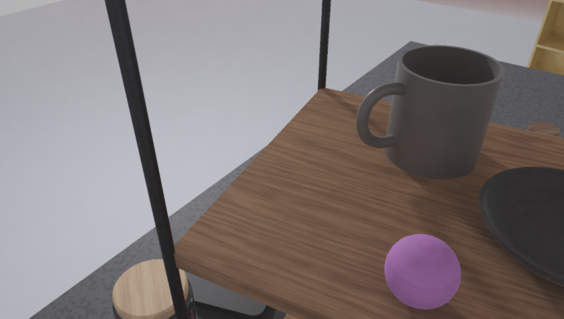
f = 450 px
Pixel column 243, row 174 sits 0.37 meters from the camera.
In the real scene, pixel column 260, row 314 and the ball at column 422, row 271 are separated by 0.43 meters, point to point.
Depth-wise, of the mug at column 435, row 111 and the ball at column 422, row 271, the nearer is the ball.
